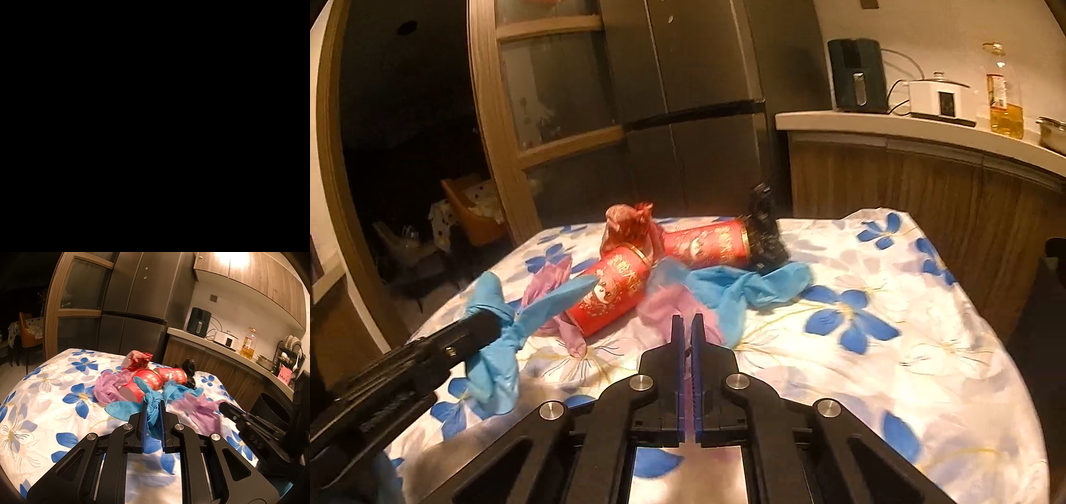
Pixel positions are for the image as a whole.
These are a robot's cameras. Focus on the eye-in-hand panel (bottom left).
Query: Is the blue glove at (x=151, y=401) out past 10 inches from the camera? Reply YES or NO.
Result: NO
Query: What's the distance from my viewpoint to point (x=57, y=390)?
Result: 7.8 inches
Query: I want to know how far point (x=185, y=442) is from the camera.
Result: 2.4 inches
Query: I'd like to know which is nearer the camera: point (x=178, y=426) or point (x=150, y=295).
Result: Point (x=178, y=426)
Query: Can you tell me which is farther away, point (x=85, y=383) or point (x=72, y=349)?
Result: Point (x=72, y=349)
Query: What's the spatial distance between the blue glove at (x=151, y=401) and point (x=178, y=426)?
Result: 1.9 inches
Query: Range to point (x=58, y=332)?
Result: 29.4 inches
